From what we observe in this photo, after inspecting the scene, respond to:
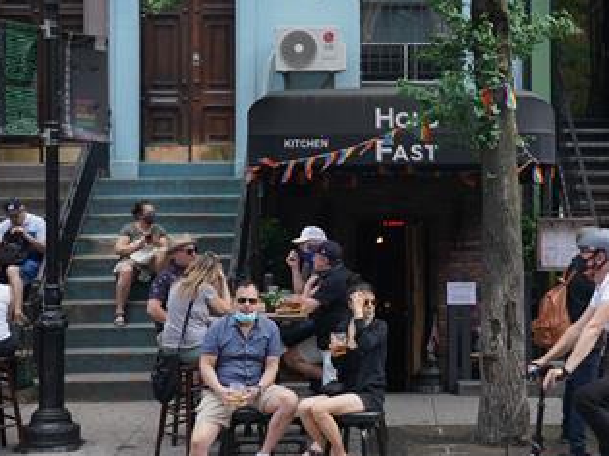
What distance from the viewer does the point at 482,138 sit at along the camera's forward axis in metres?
9.98

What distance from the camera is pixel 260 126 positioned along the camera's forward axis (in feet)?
44.5

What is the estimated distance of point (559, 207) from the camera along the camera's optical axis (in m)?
14.4

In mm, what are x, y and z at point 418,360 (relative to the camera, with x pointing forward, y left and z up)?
(14669, -1416, -1643)

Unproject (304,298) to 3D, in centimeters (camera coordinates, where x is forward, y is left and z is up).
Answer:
(984, 0, -58)

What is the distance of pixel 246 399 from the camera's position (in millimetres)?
8429

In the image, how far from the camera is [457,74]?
9.92 m

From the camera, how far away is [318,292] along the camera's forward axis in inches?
381

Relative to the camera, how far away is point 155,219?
576 inches

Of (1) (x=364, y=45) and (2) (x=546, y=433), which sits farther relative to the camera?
(1) (x=364, y=45)

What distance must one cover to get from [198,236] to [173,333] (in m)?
4.35

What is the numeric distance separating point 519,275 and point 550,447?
1508 millimetres

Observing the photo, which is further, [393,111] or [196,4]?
[196,4]

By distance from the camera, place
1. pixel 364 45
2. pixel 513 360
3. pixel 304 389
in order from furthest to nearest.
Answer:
pixel 364 45, pixel 304 389, pixel 513 360

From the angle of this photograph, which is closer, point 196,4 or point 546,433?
point 546,433

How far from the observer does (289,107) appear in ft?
44.4

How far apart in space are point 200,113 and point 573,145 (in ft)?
16.2

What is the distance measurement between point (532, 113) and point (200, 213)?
4.32m

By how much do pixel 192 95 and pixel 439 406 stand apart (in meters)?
5.80

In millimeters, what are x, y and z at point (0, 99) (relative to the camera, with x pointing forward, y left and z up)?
(11260, 2817, 1201)

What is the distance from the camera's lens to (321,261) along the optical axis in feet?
31.7

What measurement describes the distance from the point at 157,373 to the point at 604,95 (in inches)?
389

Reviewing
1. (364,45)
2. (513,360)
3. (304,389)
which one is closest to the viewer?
(513,360)
